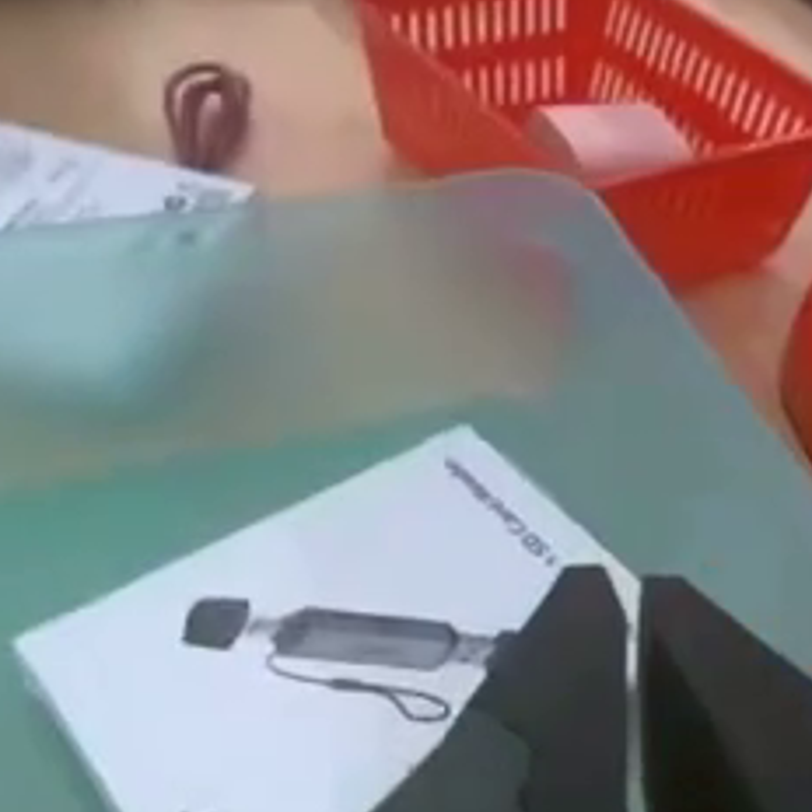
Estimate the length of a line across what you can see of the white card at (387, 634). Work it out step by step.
Physical size ≈ 11.8 cm
Edge pixels: (96, 775), (588, 538)
Size in the image = √((588 − 96)² + (775 − 538)²) = 546 px
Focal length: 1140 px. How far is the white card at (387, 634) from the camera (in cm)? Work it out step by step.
Distance = focal length × physical size ÷ size in the image = 1140 × 11.8 ÷ 546 = 24.6 cm
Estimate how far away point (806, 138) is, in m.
0.350
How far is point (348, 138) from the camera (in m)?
0.440
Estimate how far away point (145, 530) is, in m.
0.282
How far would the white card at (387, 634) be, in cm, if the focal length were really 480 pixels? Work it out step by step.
Distance = focal length × physical size ÷ size in the image = 480 × 11.8 ÷ 546 = 10.4 cm
